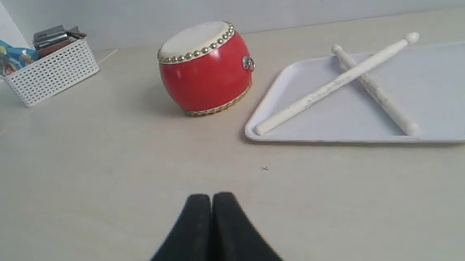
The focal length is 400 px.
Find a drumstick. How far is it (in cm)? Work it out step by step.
Position in the image: (390, 51)
Opposite edges: (255, 132), (418, 35)
Apparent span = √((418 − 255)² + (132 − 35)²) = 190 px
True span ≈ 23.2 cm
Distance from the camera = focal length × true span ÷ apparent span = 400 × 23.2 ÷ 190 = 48.8 cm
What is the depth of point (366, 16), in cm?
69.9
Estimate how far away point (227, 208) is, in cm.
10.4
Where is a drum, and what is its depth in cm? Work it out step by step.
Position in the image: (206, 63)
Opposite edges: (167, 88), (247, 48)
Apparent span = √((247 − 167)² + (88 − 48)²) = 89 px
True span ≈ 13.4 cm
Distance from the camera = focal length × true span ÷ apparent span = 400 × 13.4 ÷ 89 = 60.2 cm
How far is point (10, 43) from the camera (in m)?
1.44
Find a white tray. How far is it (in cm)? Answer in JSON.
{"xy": [425, 78], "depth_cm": 48.5}
